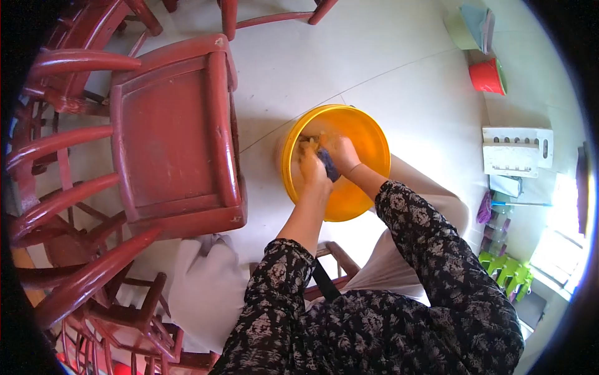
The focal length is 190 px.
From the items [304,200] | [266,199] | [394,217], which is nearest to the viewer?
[394,217]

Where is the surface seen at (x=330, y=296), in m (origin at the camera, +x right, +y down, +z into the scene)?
(0.066, 0.212, 0.336)

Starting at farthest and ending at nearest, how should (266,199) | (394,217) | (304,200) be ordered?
(266,199)
(304,200)
(394,217)

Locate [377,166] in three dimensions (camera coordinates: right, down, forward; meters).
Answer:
(0.218, -0.062, 0.496)

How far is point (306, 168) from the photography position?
40.2 cm

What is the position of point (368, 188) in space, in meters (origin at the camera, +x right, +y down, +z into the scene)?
(0.144, -0.002, 0.371)

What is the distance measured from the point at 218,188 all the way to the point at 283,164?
143 millimetres

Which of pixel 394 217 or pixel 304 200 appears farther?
pixel 304 200

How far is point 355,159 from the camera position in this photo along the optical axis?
41.2 centimetres

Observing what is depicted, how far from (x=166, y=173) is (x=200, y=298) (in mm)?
230

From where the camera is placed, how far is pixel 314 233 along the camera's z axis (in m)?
0.345

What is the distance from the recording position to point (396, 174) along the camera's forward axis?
431 millimetres

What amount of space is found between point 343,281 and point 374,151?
1.263ft

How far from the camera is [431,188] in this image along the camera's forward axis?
0.366 meters

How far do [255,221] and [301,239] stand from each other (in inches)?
14.76

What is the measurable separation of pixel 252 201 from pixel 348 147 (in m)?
0.390

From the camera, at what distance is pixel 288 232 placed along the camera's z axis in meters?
0.336

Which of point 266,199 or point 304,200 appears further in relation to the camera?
point 266,199

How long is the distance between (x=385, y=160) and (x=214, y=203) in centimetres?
40.8

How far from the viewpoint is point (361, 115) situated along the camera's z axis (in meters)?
0.397

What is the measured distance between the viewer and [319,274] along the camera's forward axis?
0.394 metres

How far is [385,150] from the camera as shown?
0.440 meters
